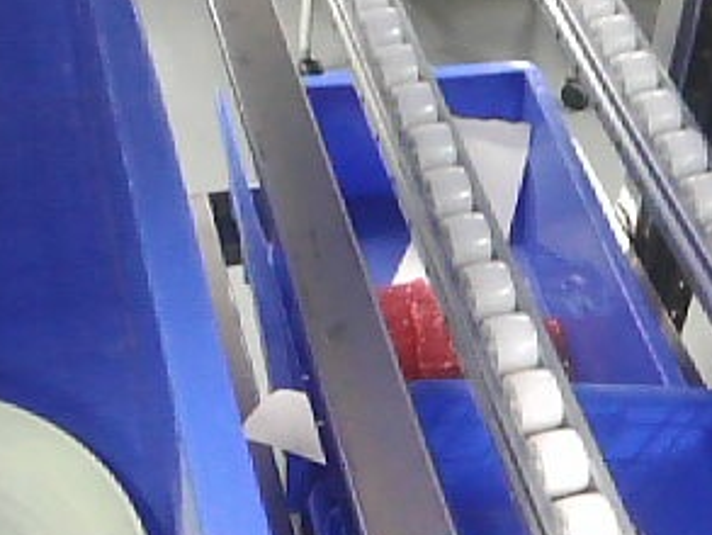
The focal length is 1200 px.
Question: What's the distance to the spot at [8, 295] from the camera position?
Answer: Roughly 58.2 centimetres from the viewpoint.

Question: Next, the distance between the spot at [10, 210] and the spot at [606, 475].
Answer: roughly 32.4 centimetres

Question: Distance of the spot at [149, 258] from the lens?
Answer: Depth: 37.2 centimetres.

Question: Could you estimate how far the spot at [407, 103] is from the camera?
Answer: Its depth is about 68.6 centimetres.

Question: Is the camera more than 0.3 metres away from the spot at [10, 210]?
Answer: Yep

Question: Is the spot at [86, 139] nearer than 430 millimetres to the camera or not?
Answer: Nope

